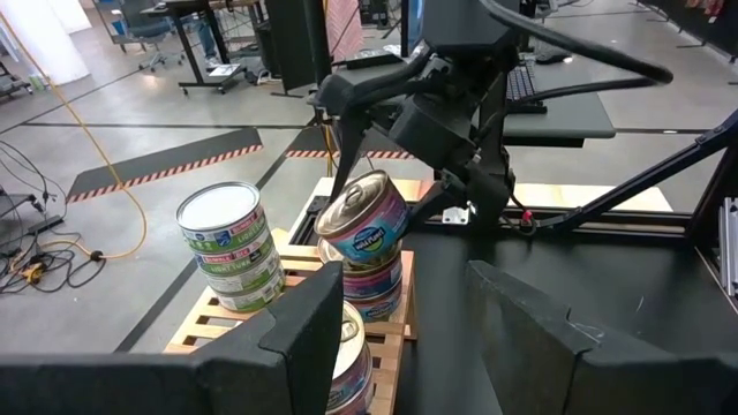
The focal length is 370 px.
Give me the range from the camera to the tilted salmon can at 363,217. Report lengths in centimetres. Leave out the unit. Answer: 32.8
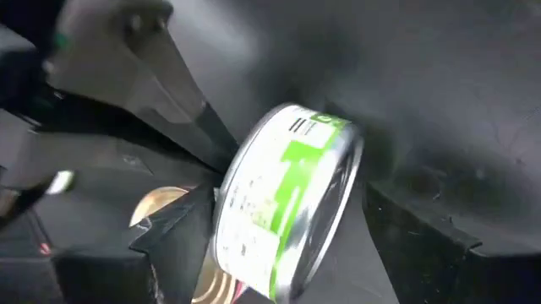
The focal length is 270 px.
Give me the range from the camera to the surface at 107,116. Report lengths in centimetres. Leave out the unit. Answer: 10.5
